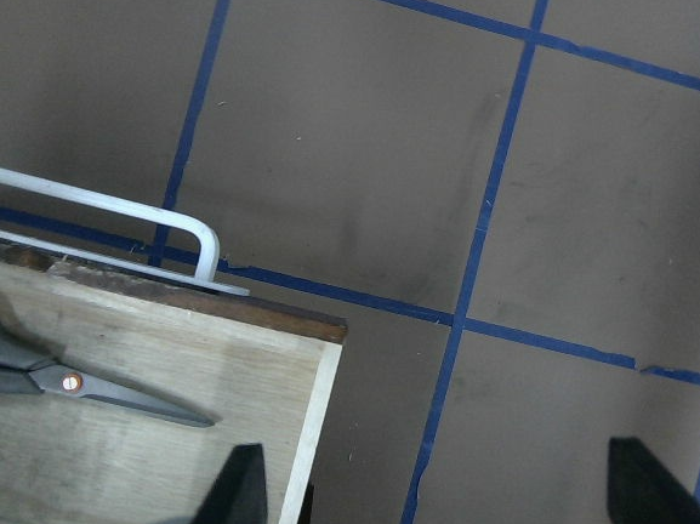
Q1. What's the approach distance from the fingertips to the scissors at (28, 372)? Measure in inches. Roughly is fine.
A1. Something like 6 in.

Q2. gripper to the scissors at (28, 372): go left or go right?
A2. Left, as far as I can tell.

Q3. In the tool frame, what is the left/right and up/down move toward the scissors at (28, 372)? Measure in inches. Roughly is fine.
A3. Shift 8 in left and 1 in down.

